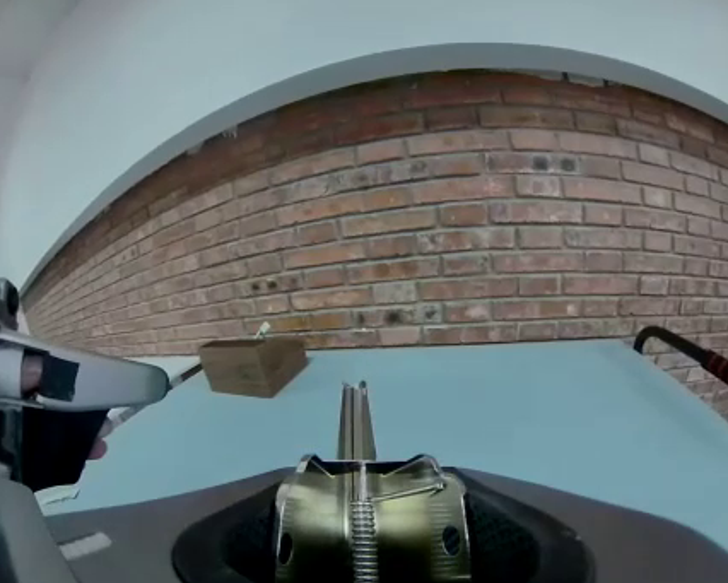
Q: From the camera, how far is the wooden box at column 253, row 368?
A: Estimated at 0.479 meters.
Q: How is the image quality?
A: The picture is evenly lit but slightly soft, with strong wide-angle distortion.
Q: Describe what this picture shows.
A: A wide-angle view over a metal gripper shows a light blue surface with a brown box on it, in front of a brick wall, with part of a grey and black device at the left and a curved black object at the right.
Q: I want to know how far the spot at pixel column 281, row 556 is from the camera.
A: About 0.056 meters from the camera.
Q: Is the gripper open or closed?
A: Closed, or very nearly so.
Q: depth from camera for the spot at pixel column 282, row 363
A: The depth is 0.536 meters.
